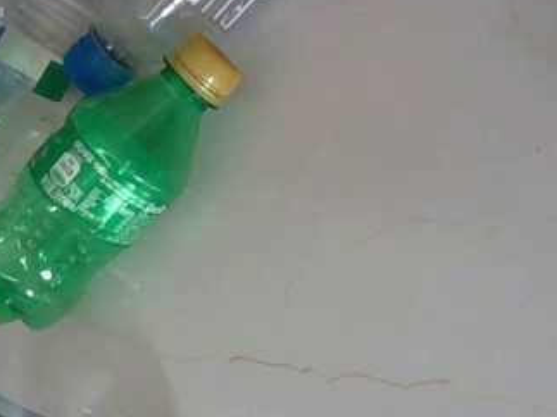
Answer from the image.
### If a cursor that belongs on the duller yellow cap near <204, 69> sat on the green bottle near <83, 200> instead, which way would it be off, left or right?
left

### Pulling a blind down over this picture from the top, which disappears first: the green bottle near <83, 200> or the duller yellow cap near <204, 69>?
the duller yellow cap

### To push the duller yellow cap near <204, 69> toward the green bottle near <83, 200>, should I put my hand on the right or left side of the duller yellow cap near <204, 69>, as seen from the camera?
right

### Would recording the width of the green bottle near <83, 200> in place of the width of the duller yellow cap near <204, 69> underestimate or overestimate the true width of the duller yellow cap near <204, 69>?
overestimate

